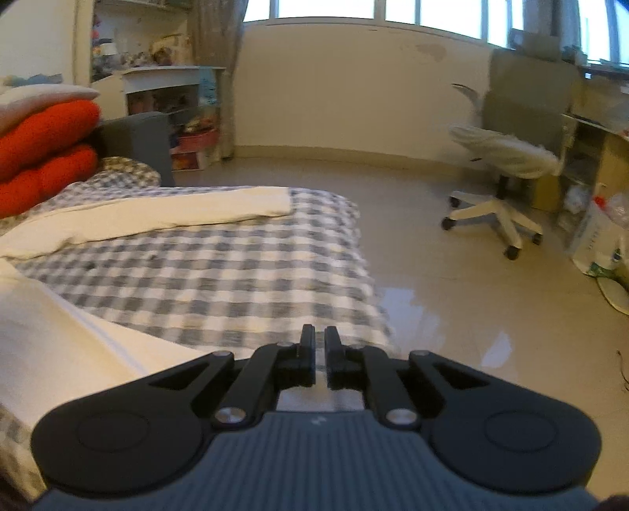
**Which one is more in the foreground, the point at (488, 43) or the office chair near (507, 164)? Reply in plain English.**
Of the point at (488, 43) and the office chair near (507, 164), the one in front from the camera's view is the office chair near (507, 164).

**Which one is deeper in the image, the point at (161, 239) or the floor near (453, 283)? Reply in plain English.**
Seen from the camera, of the floor near (453, 283) and the point at (161, 239) the further one is the floor near (453, 283).

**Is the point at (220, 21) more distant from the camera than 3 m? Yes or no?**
no

